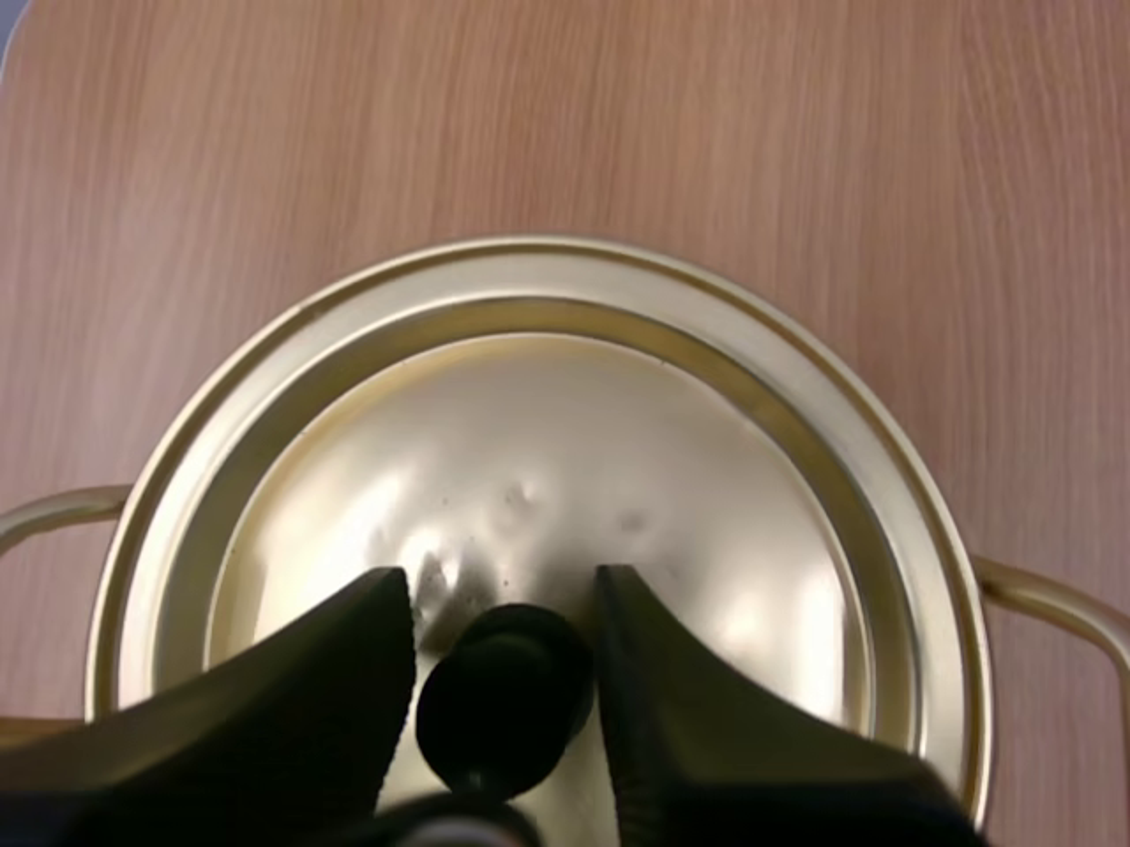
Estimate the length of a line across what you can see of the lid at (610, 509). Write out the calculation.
Actual span ≈ 15.8 cm
Endpoints: (154, 456), (963, 550)
Span in pixels = √((963 - 154)² + (550 - 456)²) = 814 px
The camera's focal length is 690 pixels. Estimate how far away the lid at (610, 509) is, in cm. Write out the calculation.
Distance = focal length · actual span / span in pixels = 690 · 15.8 / 814 = 13.4 cm
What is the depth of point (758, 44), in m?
0.213
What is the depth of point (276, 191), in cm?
22.8
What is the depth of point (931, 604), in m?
0.125
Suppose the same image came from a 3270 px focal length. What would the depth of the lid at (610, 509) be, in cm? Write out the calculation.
Distance = focal length · actual span / span in pixels = 3270 · 15.8 / 814 = 63.5 cm
